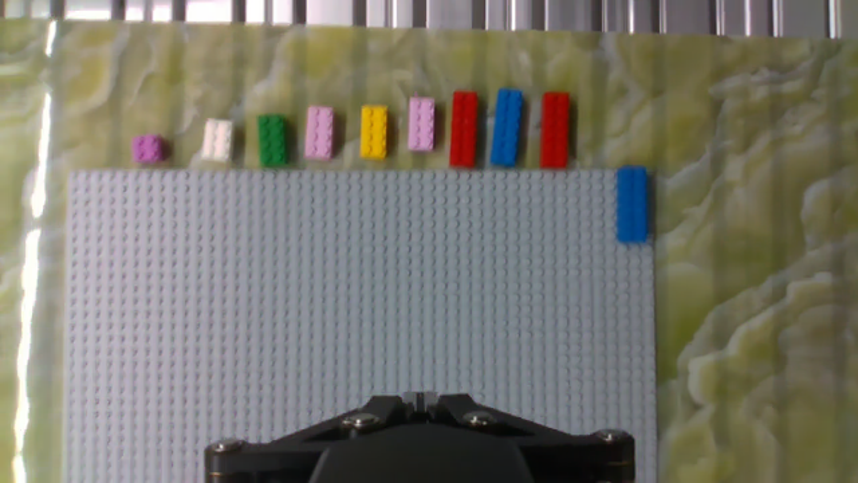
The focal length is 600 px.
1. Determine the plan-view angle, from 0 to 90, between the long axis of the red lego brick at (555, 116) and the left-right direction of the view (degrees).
90
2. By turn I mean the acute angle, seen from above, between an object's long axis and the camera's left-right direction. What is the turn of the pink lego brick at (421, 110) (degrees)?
90
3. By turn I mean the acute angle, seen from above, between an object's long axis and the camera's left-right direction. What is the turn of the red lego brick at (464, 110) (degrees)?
88
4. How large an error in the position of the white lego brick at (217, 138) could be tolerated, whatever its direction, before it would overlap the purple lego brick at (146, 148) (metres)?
0.02
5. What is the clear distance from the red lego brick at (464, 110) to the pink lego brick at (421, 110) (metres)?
0.01
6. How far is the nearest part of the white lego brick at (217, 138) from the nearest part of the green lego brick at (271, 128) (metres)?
0.02
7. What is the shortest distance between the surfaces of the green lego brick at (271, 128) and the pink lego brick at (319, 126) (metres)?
0.01
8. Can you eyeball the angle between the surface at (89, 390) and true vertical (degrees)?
90
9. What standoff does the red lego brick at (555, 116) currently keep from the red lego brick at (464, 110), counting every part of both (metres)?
0.04
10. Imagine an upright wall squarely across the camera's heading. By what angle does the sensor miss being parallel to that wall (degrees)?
88
